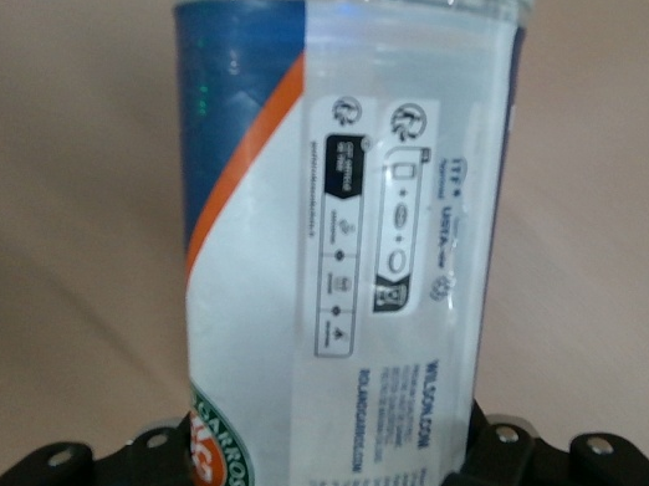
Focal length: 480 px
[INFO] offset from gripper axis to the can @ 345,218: right 0.005 m, up 0.066 m
